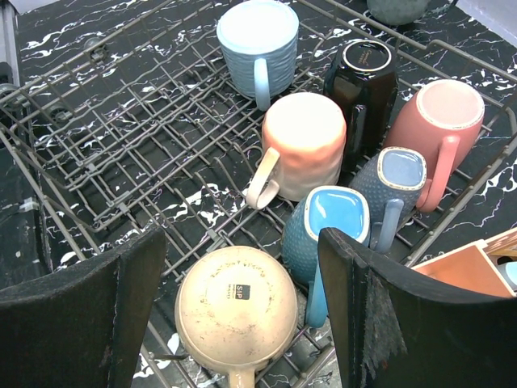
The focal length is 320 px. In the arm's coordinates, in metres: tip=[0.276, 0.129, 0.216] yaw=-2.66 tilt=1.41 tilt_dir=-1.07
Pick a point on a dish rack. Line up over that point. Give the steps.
Dish rack: at (135, 137)
Going straight down, the gripper lands at: (258, 287)
Gap right in the picture ≈ -0.180 m
Gap up in the picture ≈ 0.242 m
Picture right, in the arm's axes = (cos(yaw), sin(yaw)) = (cos(-2.66), sin(-2.66)) = (-0.886, -0.463)
Picture up, in the arm's axes = (-sin(yaw), cos(yaw)) = (0.463, -0.886)
Move = gap right * picture right + gap up * picture up = -0.180 * (-0.886, -0.463) + 0.242 * (0.463, -0.886) = (0.272, -0.131) m
New position = tip + move = (0.276, 0.129) + (0.272, -0.131) = (0.548, -0.002) m
Distance to move = sqrt(0.272^2 + (-0.131)^2) = 0.302 m
Lined up before moving (within 0.02 m)? 0.302 >= 0.02, so no
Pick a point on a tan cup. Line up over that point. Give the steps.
Tan cup: at (304, 127)
Going straight down, the gripper lands at: (258, 287)
Gap right in the picture ≈ 0.046 m
Gap up in the picture ≈ 0.148 m
Picture right, in the arm's axes = (cos(yaw), sin(yaw)) = (cos(-2.66), sin(-2.66)) = (-0.886, -0.463)
Picture up, in the arm's axes = (-sin(yaw), cos(yaw)) = (0.463, -0.886)
Move = gap right * picture right + gap up * picture up = 0.046 * (-0.886, -0.463) + 0.148 * (0.463, -0.886) = (0.028, -0.152) m
New position = tip + move = (0.276, 0.129) + (0.028, -0.152) = (0.304, -0.023) m
Distance to move = sqrt(0.028^2 + (-0.152)^2) = 0.155 m
Lined up before moving (within 0.02 m)? 0.155 >= 0.02, so no
